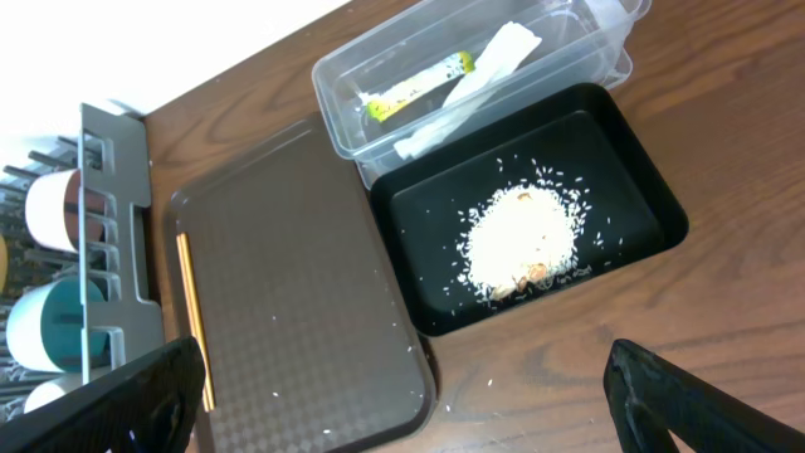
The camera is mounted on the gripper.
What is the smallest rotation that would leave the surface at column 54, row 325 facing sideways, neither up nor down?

About 5 degrees

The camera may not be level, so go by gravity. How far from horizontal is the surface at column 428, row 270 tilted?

About 1 degree

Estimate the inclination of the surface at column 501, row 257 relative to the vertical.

About 89 degrees

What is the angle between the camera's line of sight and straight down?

About 23 degrees

